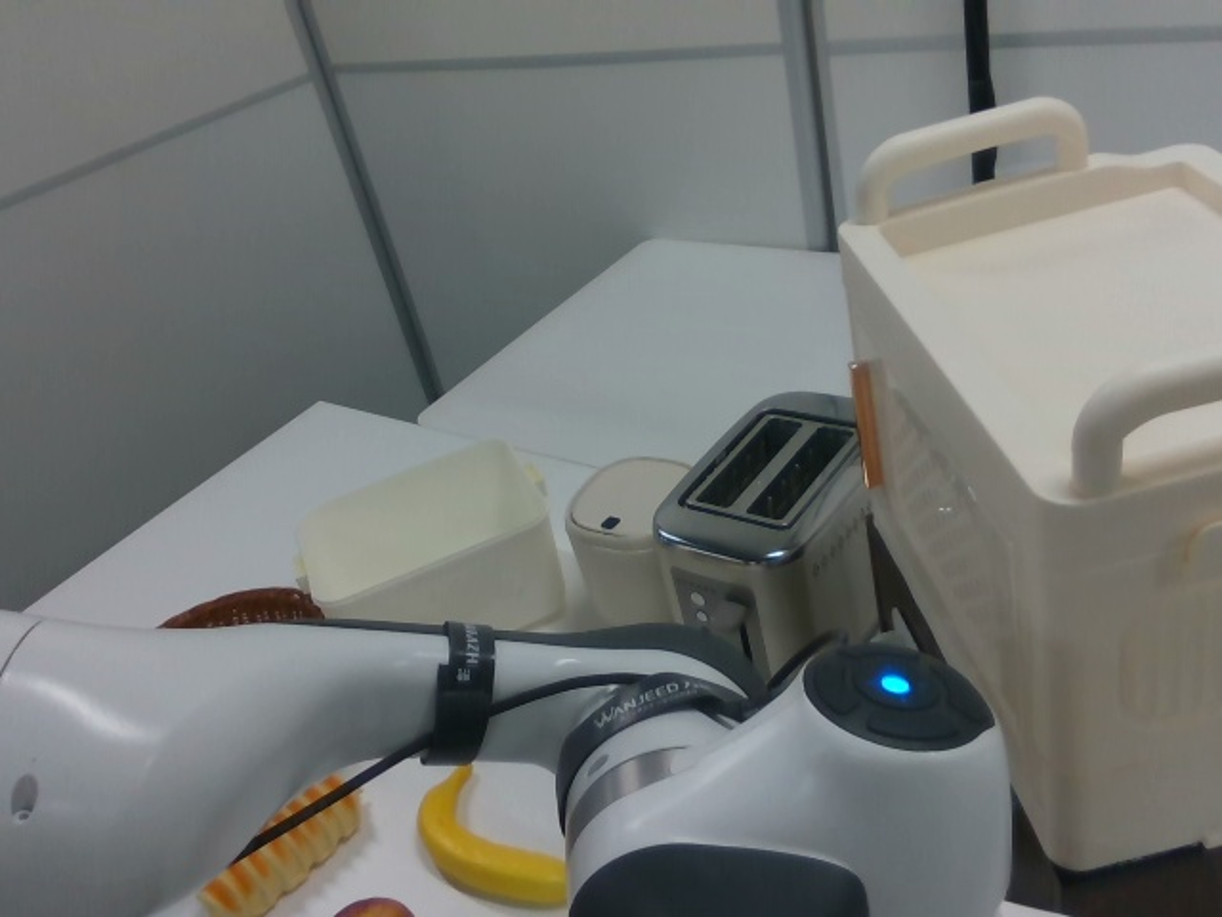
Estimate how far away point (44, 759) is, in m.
0.388
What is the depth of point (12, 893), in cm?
39.2
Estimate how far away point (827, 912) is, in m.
0.420
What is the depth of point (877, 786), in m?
0.415
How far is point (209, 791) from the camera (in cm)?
41.4
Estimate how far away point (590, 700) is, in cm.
52.0
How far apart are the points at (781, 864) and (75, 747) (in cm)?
25.0
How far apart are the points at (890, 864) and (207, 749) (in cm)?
25.1
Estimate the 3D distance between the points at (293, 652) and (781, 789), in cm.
20.2
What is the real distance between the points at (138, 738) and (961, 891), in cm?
30.2
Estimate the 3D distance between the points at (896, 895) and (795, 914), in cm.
4.2
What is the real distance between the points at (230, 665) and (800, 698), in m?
0.218
